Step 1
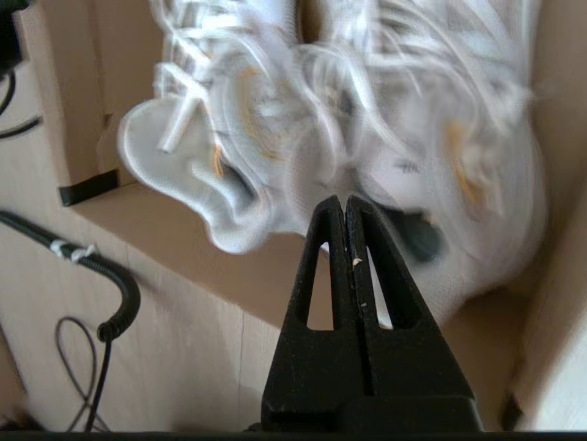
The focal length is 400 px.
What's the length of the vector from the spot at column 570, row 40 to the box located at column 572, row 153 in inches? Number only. 2.5
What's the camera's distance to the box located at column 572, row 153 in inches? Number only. 8.8
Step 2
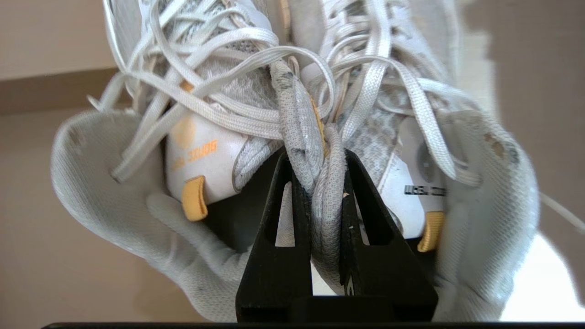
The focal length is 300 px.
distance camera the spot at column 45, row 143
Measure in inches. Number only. 13.0
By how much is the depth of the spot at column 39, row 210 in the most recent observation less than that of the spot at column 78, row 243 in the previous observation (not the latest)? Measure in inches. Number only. 10.3
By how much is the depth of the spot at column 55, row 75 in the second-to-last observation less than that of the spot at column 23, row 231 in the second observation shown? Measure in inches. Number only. 1.7
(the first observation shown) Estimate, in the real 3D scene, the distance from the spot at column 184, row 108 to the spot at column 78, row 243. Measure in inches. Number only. 17.2
